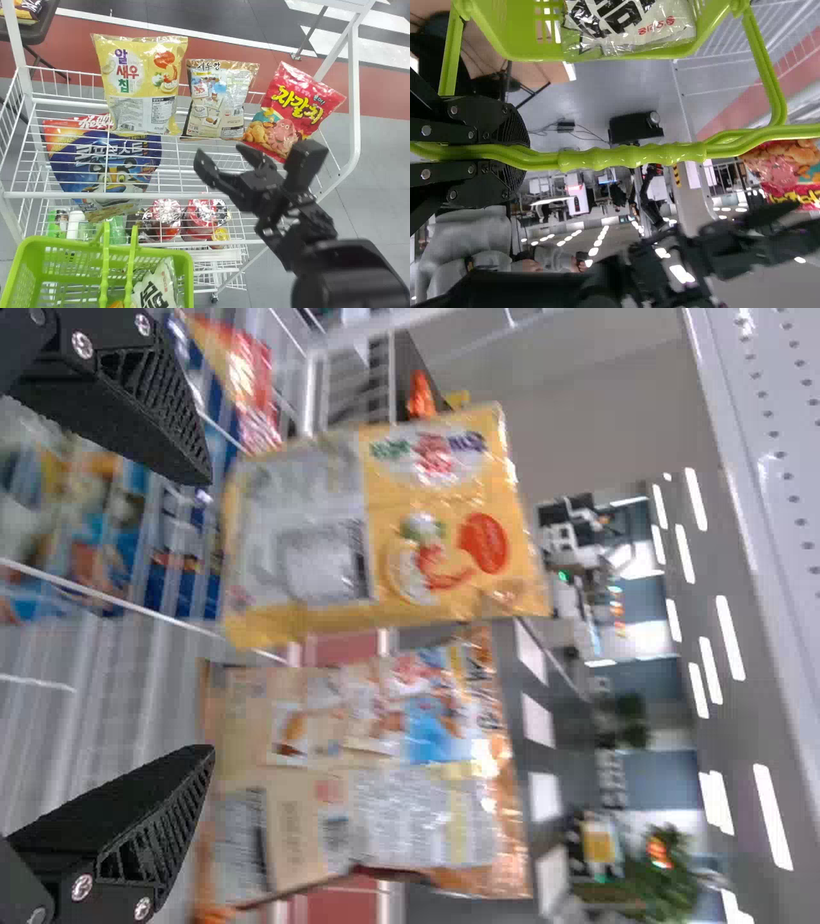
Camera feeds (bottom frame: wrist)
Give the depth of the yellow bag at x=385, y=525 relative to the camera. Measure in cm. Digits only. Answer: 35.4
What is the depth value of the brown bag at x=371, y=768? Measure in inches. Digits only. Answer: 11.6
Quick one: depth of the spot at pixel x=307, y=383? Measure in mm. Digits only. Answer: 525
